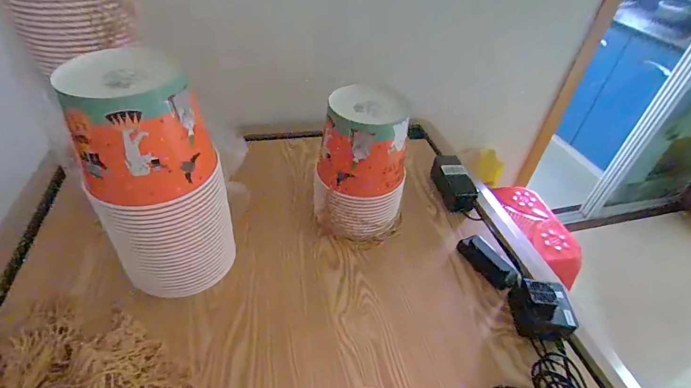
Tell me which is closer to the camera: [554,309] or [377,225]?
[554,309]

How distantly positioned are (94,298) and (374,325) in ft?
1.351

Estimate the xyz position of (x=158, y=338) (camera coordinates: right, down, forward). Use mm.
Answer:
(-254, 197, 506)

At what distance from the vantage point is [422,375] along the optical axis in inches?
19.98

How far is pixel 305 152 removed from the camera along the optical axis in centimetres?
86.7

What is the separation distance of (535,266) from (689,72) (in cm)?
147.1

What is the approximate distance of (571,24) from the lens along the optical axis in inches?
43.67

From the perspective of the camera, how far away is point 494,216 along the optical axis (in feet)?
2.501

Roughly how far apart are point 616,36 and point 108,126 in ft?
8.116

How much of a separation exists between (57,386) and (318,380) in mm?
291

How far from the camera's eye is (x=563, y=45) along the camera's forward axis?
3.780ft

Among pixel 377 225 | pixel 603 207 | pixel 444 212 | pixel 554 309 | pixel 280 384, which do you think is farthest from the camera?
pixel 603 207

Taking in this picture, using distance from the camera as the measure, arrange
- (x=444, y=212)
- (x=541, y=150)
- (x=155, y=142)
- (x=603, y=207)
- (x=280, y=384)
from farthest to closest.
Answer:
(x=603, y=207), (x=541, y=150), (x=444, y=212), (x=280, y=384), (x=155, y=142)

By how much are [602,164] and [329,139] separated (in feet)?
7.356

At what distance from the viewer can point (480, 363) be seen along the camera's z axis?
0.523 metres

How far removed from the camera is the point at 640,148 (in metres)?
1.676

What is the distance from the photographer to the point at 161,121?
0.401 m

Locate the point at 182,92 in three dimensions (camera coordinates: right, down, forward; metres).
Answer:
(-0.178, -0.111, 0.406)

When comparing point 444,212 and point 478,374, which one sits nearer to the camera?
point 478,374

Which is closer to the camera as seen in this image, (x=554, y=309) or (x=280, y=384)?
(x=280, y=384)

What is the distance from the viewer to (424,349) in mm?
534

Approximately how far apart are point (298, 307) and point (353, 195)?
7.80 inches

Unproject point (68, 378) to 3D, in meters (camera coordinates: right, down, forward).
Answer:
(-0.304, 0.203, 0.408)
